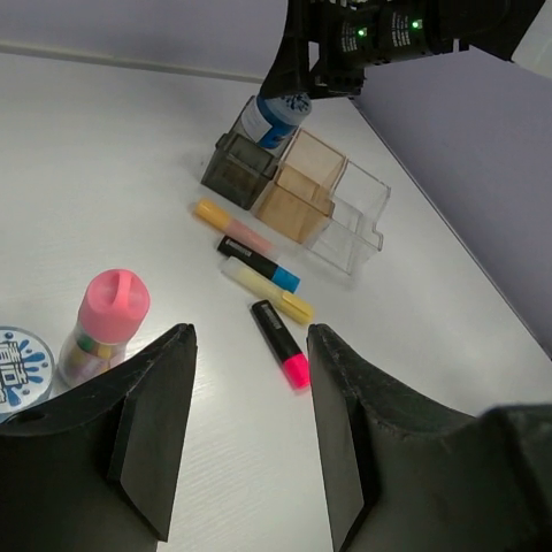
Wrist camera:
Input: Which wording, closer to or farther from, turns 'the pink cap at (115, 305) is ___ the lens than the yellow marker at (291, 305)' into an incorrect statement?
Output: farther from
Input: In the camera image, with column numbers increasing rightward, does the pink cap at (115, 305) have a larger or smaller column number than the gripper?
Output: smaller
Input: Cropping away the half of the image without the pink cap at (115, 305), which half would be kept, left or right?
Output: left
Input: To make 'the yellow marker at (291, 305) is ___ the camera than the pink cap at (115, 305)' true, which would you put in the blank, farther from or closer to?
Output: farther from
